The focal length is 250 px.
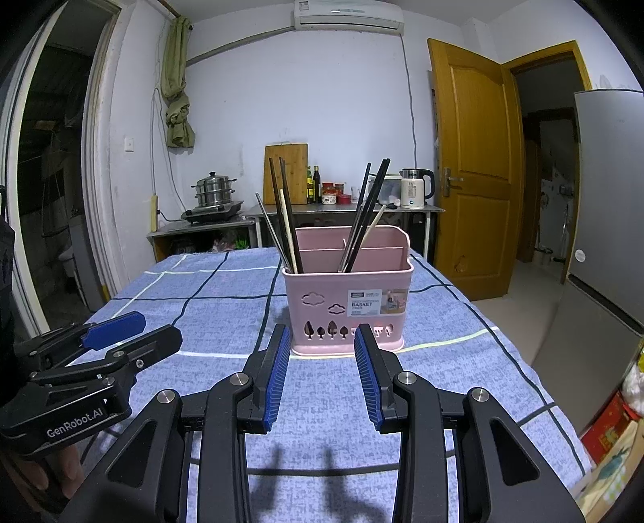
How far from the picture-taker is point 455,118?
1.196 meters

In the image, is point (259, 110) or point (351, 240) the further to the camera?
point (259, 110)

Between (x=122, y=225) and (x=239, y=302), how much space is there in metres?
1.192

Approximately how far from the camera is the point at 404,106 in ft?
4.871

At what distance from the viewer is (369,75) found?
4.571ft

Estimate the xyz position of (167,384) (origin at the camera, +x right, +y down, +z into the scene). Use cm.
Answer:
(-18.6, 13.8, 23.7)

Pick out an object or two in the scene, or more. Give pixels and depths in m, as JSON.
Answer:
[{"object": "pink utensil basket", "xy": [348, 300], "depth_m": 0.271}, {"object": "checked tablecloth", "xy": [209, 306], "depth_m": 0.416}]

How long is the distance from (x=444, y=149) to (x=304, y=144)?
93.2cm

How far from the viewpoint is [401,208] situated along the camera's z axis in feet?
4.353

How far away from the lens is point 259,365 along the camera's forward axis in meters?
0.089

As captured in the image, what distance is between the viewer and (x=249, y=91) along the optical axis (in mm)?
1429

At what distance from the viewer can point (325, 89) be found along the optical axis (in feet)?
4.755

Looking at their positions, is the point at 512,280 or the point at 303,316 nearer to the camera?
the point at 303,316

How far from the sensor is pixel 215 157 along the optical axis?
1598 millimetres

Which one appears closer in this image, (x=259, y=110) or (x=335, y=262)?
(x=335, y=262)

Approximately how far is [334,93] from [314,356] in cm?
181.9

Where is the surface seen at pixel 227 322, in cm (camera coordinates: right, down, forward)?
(-14.8, 8.2, 37.2)

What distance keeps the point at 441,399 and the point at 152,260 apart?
5.600 ft
